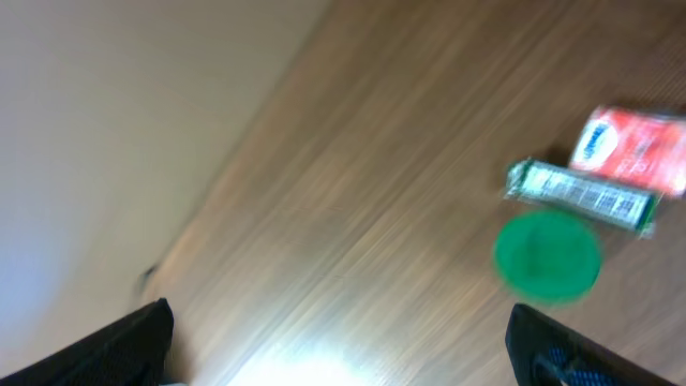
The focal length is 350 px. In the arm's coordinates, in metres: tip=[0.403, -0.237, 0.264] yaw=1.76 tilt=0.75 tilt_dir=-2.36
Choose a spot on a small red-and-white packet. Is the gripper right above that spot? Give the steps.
Small red-and-white packet: at (629, 151)
Going straight down, the gripper lands at: (473, 273)
Gap right in the image ≈ 0.126 m
Gap up in the image ≈ 0.099 m
Image right, in the arm's axes = (cos(yaw), sin(yaw)) = (cos(1.76), sin(1.76)) = (-0.188, 0.982)
Image up, in the arm's axes = (-sin(yaw), cos(yaw)) = (-0.982, -0.188)
Move = gap right × image right + gap up × image up = 0.126 × (-0.188, 0.982) + 0.099 × (-0.982, -0.188) = (-0.121, 0.105) m
New position = tip + move = (0.403, -0.237) + (-0.121, 0.105) = (0.282, -0.132) m
Distance to move = √((-0.121)² + 0.105²) = 0.160 m
Lined up (within 0.02 m)? 0.160 ≥ 0.02, so no
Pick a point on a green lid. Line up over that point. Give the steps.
Green lid: at (549, 261)
Going straight down, the gripper lands at: (473, 273)
Gap right in the image ≈ 0.062 m
Gap up in the image ≈ 0.012 m
Image right, in the arm's axes = (cos(yaw), sin(yaw)) = (cos(1.76), sin(1.76)) = (-0.188, 0.982)
Image up, in the arm's axes = (-sin(yaw), cos(yaw)) = (-0.982, -0.188)
Move = gap right × image right + gap up × image up = 0.062 × (-0.188, 0.982) + 0.012 × (-0.982, -0.188) = (-0.023, 0.059) m
New position = tip + move = (0.403, -0.237) + (-0.023, 0.059) = (0.380, -0.178) m
Distance to move = √((-0.023)² + 0.059²) = 0.063 m
Lined up before moving (within 0.02 m)? 0.063 ≥ 0.02, so no
